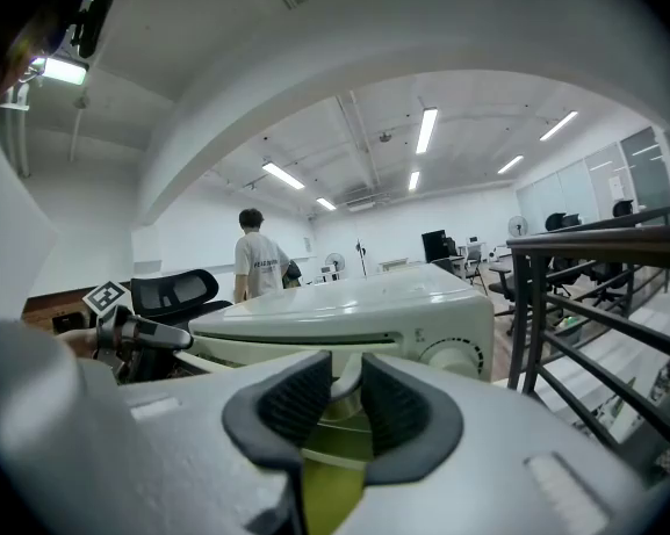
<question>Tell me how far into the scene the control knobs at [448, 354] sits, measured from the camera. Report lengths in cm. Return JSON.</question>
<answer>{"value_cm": 10.7}</answer>
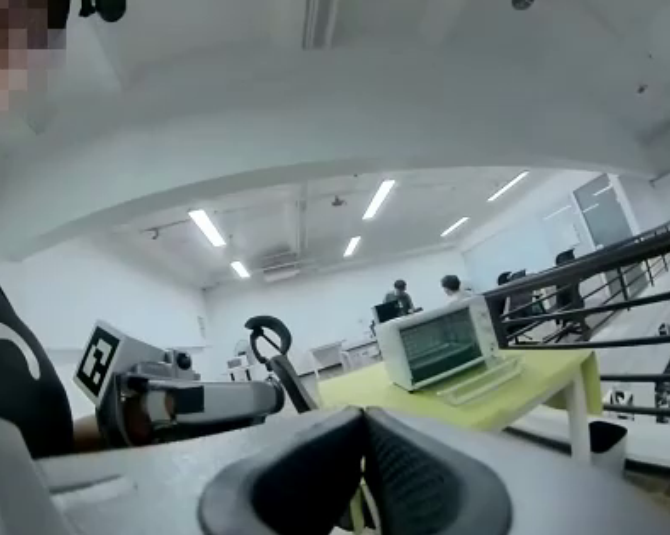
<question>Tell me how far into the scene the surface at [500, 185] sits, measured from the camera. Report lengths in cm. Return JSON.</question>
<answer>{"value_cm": 454.4}</answer>
